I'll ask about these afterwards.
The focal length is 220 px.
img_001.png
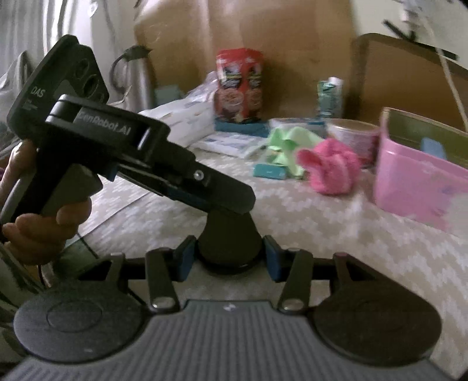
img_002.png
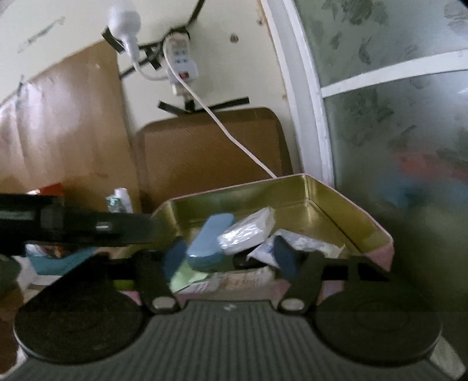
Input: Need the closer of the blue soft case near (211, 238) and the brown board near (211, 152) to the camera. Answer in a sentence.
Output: Pretty sure it's the blue soft case.
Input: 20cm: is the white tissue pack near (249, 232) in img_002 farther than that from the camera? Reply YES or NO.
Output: YES
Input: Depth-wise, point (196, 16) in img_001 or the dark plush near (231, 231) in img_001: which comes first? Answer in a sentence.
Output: It's the dark plush near (231, 231) in img_001.
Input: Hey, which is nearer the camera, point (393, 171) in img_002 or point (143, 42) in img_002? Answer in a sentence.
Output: Pretty sure it's point (393, 171) in img_002.
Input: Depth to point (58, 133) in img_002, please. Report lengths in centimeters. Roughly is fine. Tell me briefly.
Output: Somewhere near 45cm.
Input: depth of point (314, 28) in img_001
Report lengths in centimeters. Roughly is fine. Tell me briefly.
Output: Estimated at 39cm.
